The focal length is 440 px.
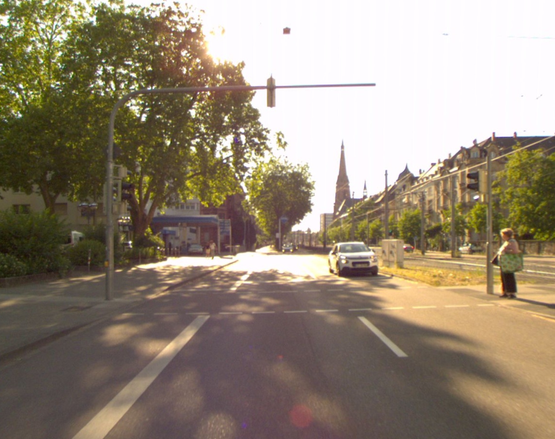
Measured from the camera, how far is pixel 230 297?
512 inches

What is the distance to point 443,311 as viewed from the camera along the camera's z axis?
9.60m

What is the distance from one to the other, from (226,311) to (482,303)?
6110 mm

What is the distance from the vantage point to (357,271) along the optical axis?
18316 millimetres

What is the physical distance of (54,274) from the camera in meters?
16.4

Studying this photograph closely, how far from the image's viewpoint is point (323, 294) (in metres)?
13.4

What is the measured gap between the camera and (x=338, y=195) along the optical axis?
52455mm

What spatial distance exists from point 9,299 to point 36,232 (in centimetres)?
507

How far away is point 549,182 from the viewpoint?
2019 inches

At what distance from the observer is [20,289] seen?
13.4 metres

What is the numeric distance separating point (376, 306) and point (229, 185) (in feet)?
93.2

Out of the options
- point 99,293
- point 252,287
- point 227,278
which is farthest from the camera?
point 227,278

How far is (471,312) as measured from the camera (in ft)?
30.9

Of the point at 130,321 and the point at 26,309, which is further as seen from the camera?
the point at 26,309

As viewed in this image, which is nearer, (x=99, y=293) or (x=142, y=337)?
(x=142, y=337)

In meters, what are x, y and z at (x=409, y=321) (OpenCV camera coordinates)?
(2.52, 2.00, 8.53)

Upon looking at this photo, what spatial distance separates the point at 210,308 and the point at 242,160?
25.9 meters

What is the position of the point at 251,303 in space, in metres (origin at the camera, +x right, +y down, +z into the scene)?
(-0.76, 2.27, 11.68)

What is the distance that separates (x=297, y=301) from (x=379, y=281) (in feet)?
20.5

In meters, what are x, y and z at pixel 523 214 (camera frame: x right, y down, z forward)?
(27.99, -0.40, 51.79)

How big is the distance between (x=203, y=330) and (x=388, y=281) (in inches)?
419

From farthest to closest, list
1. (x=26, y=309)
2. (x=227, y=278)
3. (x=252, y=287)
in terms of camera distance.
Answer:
(x=227, y=278)
(x=252, y=287)
(x=26, y=309)

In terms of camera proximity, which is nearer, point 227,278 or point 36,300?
point 36,300
